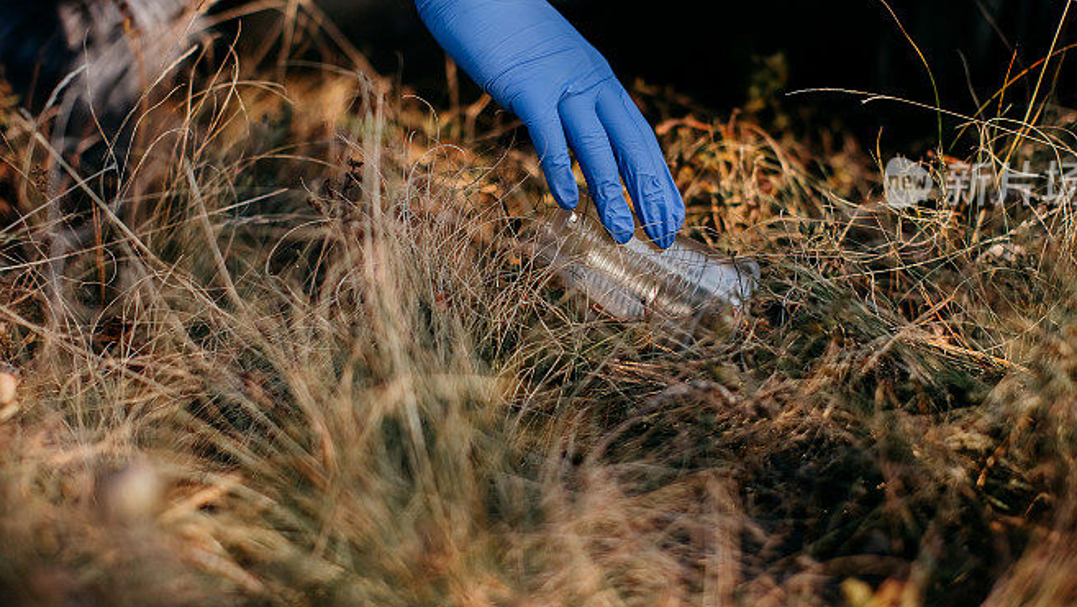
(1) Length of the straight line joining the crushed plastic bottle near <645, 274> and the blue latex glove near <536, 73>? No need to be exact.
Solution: about 13 cm
